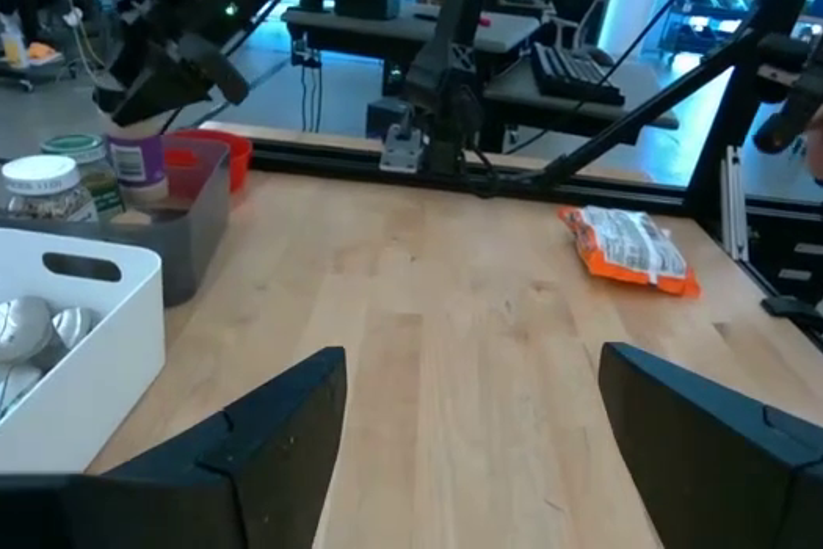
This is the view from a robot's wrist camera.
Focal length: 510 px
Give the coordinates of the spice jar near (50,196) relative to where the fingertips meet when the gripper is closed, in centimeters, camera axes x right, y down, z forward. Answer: (-28.0, -7.4, 25.5)
